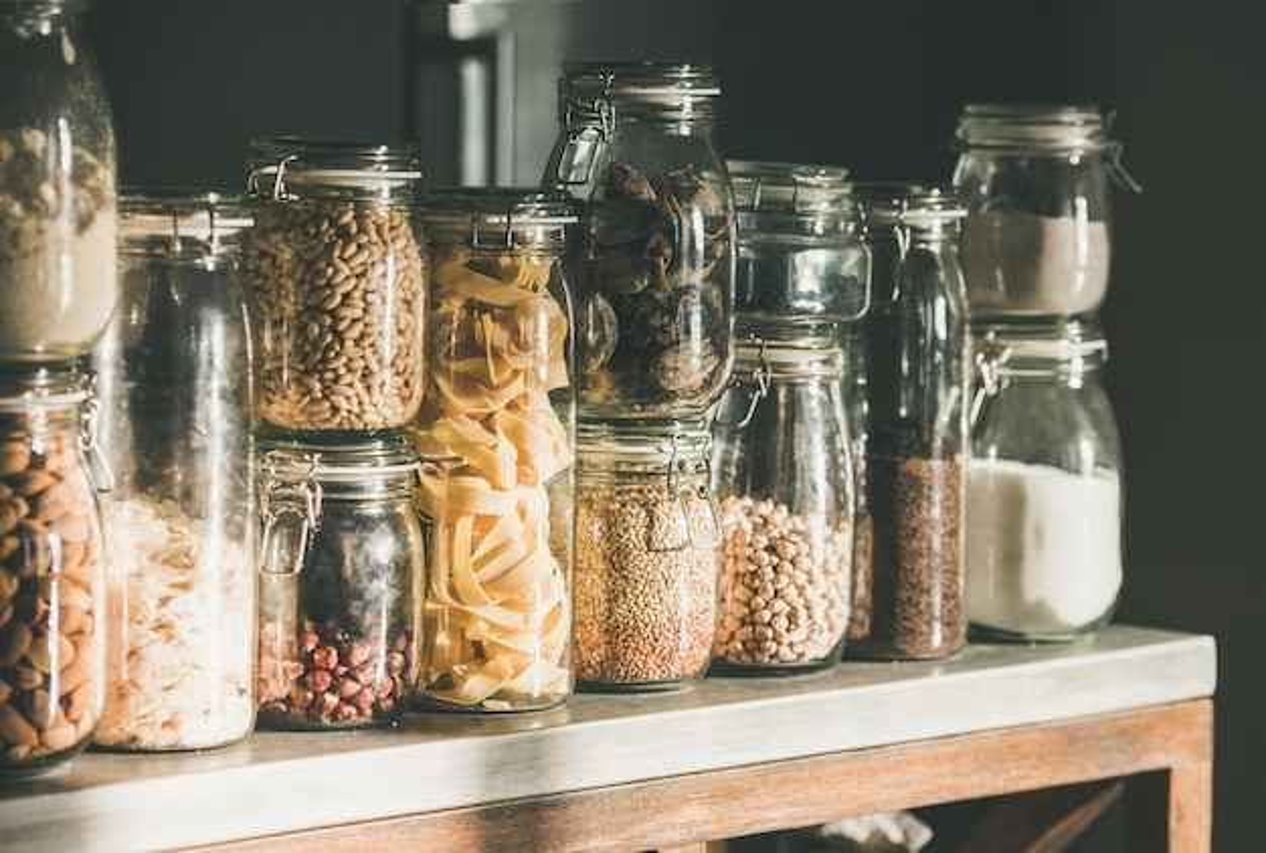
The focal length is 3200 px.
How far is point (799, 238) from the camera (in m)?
1.952
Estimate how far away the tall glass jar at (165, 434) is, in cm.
172.9
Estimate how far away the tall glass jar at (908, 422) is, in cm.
202.9
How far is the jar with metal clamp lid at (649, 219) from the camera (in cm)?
186.6
